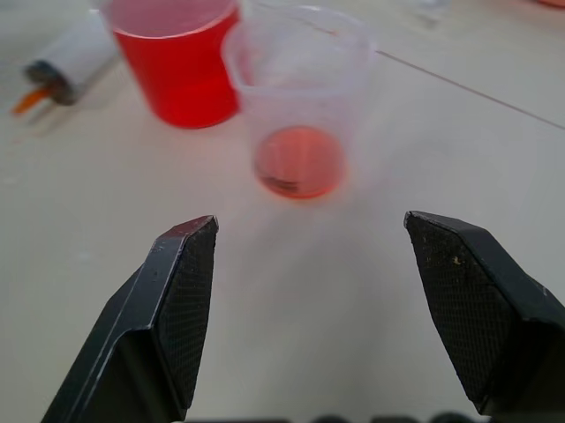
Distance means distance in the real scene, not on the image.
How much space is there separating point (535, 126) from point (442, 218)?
21.9cm

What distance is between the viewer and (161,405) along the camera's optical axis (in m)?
0.061

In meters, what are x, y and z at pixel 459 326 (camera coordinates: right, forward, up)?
(0.038, 0.073, -0.024)

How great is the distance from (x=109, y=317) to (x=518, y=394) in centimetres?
7.2

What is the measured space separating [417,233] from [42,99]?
0.943 feet

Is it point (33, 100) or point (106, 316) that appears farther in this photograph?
point (33, 100)

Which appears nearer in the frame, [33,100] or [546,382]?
[546,382]

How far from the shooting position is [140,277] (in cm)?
6.5

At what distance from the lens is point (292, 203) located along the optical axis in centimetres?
21.3

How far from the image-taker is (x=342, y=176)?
223 millimetres

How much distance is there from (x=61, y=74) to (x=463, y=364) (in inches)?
11.97

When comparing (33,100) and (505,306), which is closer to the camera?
(505,306)

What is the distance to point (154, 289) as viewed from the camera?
0.208 ft

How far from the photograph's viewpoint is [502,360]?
2.40 inches

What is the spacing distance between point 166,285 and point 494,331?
6.0cm

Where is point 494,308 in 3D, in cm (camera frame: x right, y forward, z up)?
(3.9, 6.2, -1.8)

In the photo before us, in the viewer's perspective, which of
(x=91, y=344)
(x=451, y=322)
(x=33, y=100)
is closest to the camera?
(x=91, y=344)

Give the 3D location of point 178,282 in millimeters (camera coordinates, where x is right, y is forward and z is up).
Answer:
(-19, 68, -14)

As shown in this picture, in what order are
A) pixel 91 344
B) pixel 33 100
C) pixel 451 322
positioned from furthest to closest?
1. pixel 33 100
2. pixel 451 322
3. pixel 91 344

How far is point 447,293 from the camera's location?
78 mm

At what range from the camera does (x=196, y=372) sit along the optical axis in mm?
73

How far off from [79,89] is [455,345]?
309mm

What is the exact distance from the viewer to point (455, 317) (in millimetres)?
75
